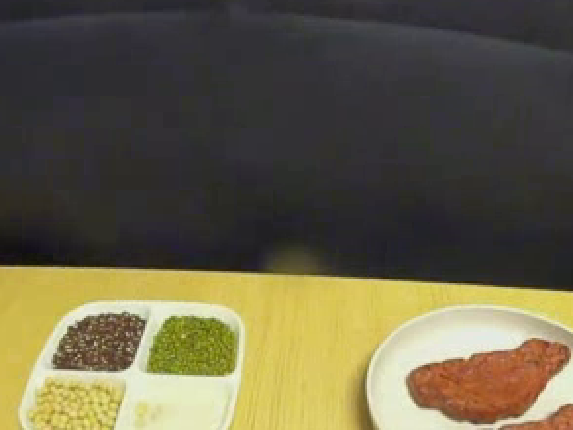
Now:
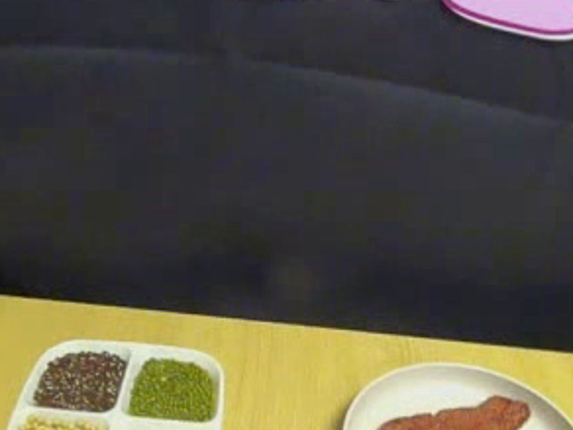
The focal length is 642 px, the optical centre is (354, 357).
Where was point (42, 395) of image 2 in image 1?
[60, 358]
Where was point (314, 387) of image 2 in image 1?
[342, 337]
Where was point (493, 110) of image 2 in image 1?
[509, 47]
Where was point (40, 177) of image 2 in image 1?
[52, 146]
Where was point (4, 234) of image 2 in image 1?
[24, 206]
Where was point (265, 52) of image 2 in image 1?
[265, 2]
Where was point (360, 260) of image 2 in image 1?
[387, 210]
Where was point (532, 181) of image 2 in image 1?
[560, 119]
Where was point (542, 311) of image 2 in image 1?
out of view
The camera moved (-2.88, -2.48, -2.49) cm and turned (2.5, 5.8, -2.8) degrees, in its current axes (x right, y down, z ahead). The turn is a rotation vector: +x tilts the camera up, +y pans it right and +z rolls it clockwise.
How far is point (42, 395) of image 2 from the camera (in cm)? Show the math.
Match in image 1: (60, 358)
Lens distortion: too large to triangulate
Depth by eye ≈ 45.4 cm
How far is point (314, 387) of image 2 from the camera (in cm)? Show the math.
Match in image 1: (342, 337)
Lens distortion: small
Corrected for the turn = (342, 337) rotated by (-2.5, -5.8, 2.8) degrees = (277, 363)
Parallax in x = 277 − 314 = -37 px
Pixels from centre = 277 − 354 = -77 px
Depth = (focal length × move right − pixels from centre × move ahead) ÷ parallax = (642 × (-2.88) − (-77) × (-2.49)) ÷ (-37) = (-1848.96 − 191.73) ÷ (-37) = -2040.69 ÷ (-37) = 55.2 cm
